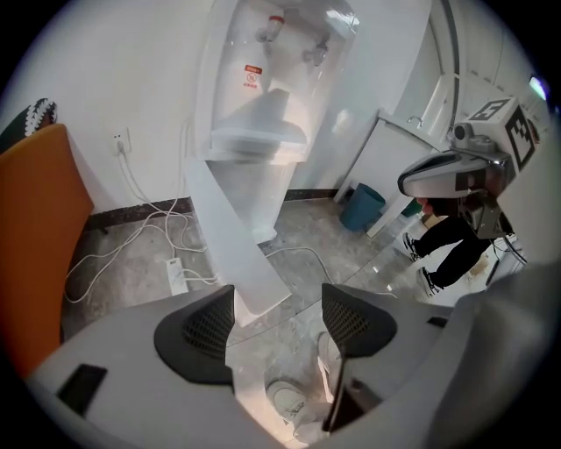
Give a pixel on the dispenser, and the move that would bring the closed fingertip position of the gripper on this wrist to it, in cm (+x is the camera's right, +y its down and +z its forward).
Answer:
(264, 106), offset (-4.0, -29.9, 11.6)

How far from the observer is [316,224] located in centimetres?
83.1

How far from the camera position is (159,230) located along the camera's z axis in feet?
1.61

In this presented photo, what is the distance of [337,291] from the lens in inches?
2.95

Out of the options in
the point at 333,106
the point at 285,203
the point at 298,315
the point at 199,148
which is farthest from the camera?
the point at 285,203

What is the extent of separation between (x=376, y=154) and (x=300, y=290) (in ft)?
3.28

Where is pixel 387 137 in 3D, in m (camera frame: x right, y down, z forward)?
(0.727, -0.577, 0.649)

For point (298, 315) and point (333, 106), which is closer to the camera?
point (298, 315)

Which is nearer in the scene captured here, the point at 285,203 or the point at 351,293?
the point at 351,293

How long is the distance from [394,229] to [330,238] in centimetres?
102.2

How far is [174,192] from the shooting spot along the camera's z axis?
49.6 cm

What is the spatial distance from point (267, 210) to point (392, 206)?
844mm

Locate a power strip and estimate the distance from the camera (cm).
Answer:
[177,276], 37.7 cm

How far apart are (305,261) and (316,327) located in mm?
287

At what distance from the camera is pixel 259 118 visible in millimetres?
240

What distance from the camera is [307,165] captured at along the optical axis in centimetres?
75.7

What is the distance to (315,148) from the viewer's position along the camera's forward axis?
27.03 inches

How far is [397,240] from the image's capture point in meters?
1.02

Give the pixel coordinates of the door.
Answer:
(237, 246)

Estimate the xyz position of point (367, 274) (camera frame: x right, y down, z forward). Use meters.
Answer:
(0.506, 0.294, 0.653)
